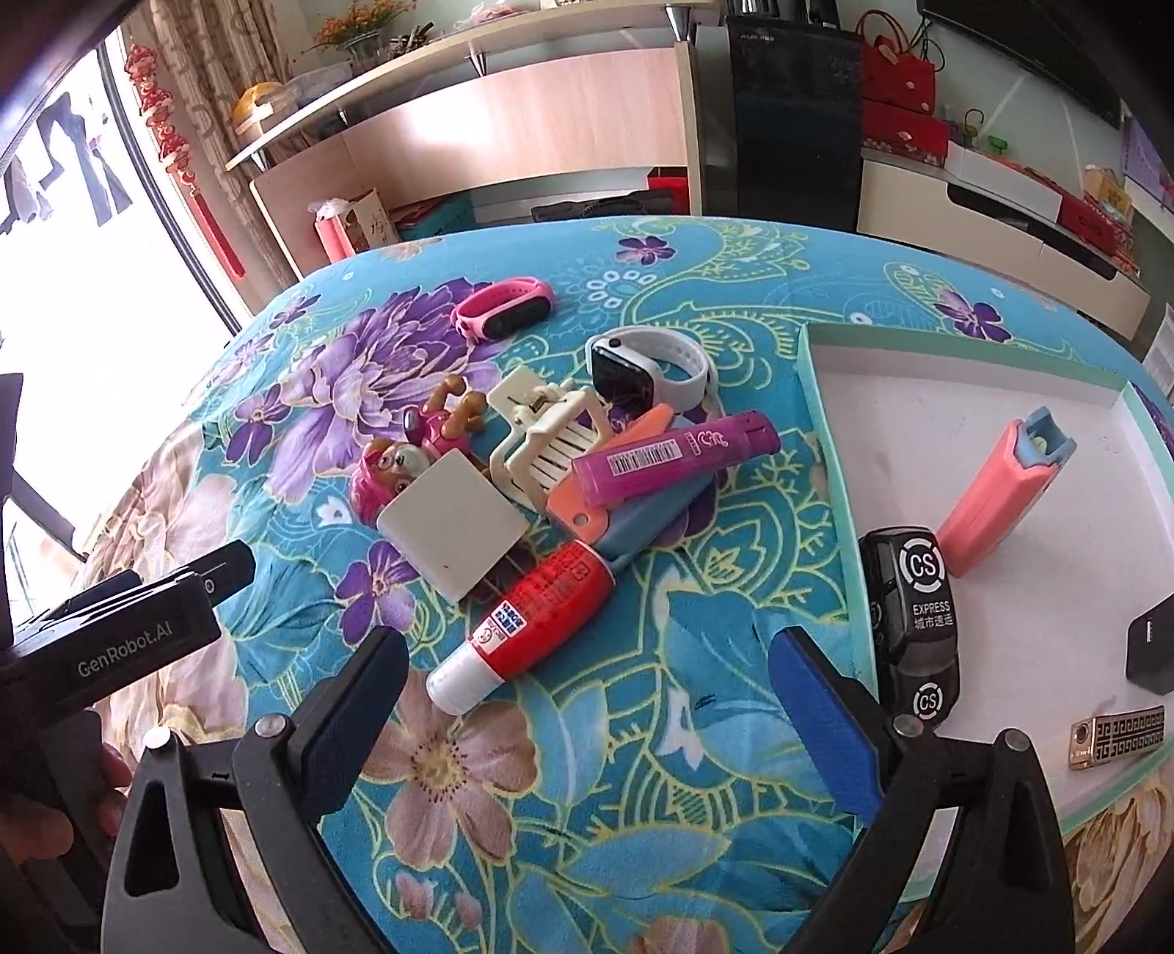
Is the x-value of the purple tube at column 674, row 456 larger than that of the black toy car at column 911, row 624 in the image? no
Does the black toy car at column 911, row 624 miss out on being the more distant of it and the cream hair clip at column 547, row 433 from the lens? yes
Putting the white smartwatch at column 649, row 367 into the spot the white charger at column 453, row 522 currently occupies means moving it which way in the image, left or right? left
